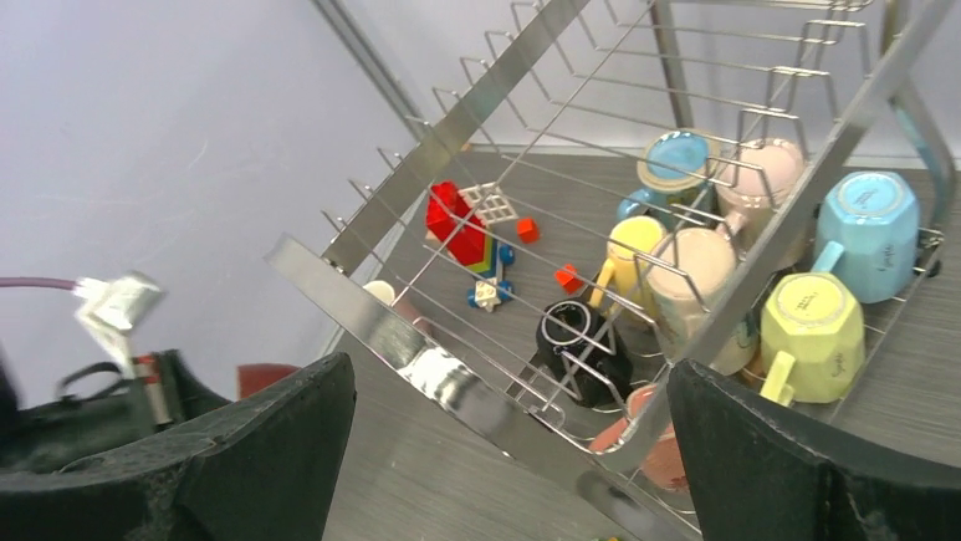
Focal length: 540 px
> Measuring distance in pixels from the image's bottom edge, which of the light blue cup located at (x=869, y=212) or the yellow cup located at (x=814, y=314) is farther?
the light blue cup
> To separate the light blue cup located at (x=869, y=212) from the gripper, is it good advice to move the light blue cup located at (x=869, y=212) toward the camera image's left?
no
